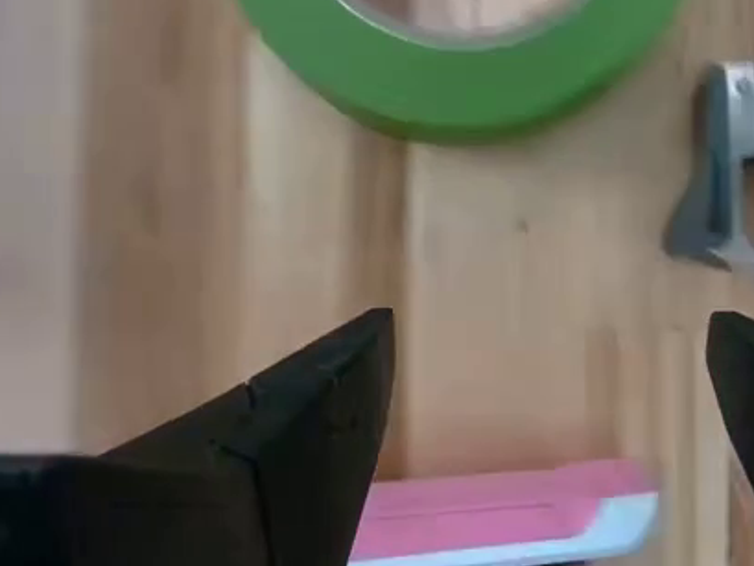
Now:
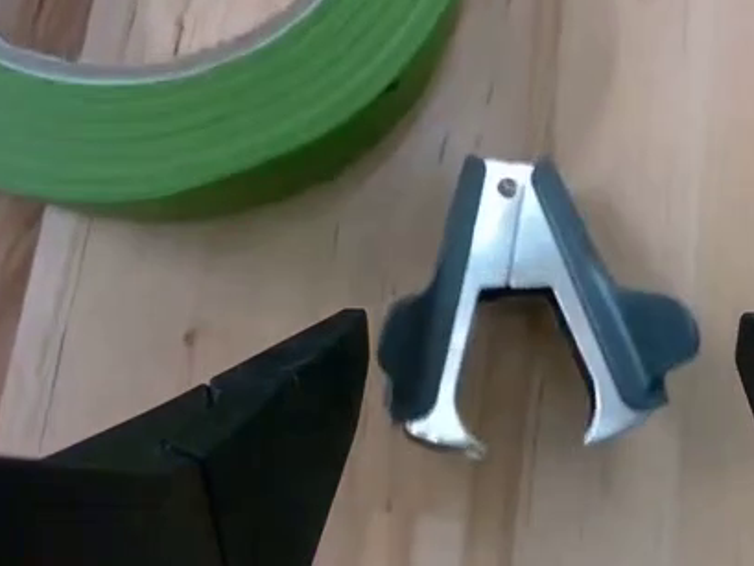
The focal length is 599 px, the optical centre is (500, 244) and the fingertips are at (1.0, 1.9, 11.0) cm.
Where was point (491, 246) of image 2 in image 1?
[742, 127]
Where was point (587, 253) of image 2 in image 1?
out of view
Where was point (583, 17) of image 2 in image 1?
out of view
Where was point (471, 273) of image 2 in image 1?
[733, 148]
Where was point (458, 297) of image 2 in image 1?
[728, 165]
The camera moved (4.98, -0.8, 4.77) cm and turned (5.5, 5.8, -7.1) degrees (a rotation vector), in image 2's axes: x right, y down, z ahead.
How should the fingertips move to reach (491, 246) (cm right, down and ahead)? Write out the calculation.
In image 1: (742, 127)
Lens distortion: small
Without the rotation = (742, 127) rotated by (-5.5, -5.8, 7.1) degrees = (680, 214)
Shift in x = 680 − 491 = 189 px
Pixels from centre = 680 − 500 = 180 px
Depth = (focal length × move right − pixels from centre × move ahead) / shift = (599 × 4.98 − 180 × 4.77) / 189 = (2983.02 − 858.6) / 189 = 2124.42 / 189 = 11.2 cm
Right of the camera = (x − centre x) × depth / focal length = (491 − 500) × 11.2 / 599 = -0.2 cm
Down from the camera = (y − centre y) × depth / focal length = (246 − 244) × 11.2 / 599 = 0.0 cm
Offset = (right, down, depth) − fingertips = (-0.2, 0.0, 11.2) − (1.0, 1.9, 11.0) = (-1.2, -1.9, 0.2) cm
If I closed now, would that point be between the fingertips? maybe
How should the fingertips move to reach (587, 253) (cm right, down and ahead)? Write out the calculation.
In image 1: out of view, so can't triangulate
Estimated depth ≈ 11.1 cm
Right of the camera = (x − centre x) × depth / focal length = (587 − 500) × 11.1 / 599 = 1.6 cm
Down from the camera = (y − centre y) × depth / focal length = (253 − 244) × 11.1 / 599 = 0.2 cm
Offset = (right, down, depth) − fingertips = (1.6, 0.2, 11.1) − (1.0, 1.9, 11.0) = (0.6, -1.7, 0.1) cm
If I closed now, would that point be between the fingertips? maybe
